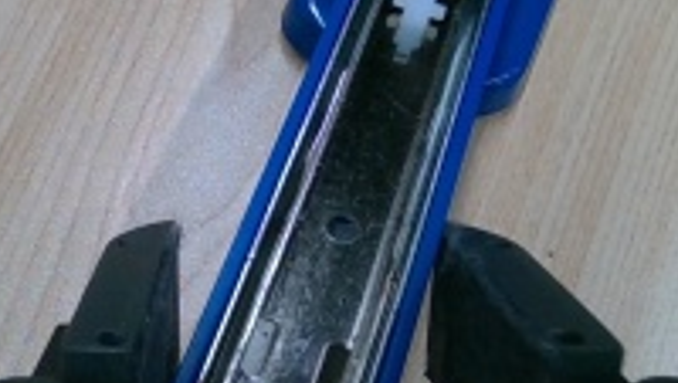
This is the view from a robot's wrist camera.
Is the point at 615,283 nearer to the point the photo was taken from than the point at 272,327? no
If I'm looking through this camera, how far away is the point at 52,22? 0.149 m
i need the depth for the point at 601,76 0.163 m
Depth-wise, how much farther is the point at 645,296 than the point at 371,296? 0.056 m
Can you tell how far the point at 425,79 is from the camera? 0.103 m
